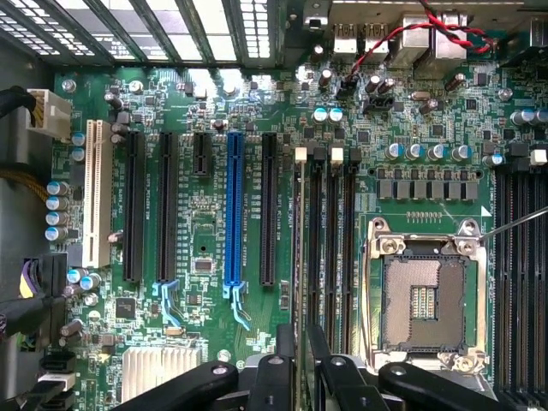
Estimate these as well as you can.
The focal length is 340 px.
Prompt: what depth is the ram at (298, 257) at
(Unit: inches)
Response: 7.5

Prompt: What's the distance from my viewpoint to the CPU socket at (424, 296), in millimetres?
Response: 207

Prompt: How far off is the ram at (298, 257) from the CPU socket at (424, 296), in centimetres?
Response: 8.5

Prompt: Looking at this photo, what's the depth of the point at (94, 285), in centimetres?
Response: 20.4

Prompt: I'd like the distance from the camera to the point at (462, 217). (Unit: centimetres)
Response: 20.8

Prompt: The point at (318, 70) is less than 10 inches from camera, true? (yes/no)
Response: Yes

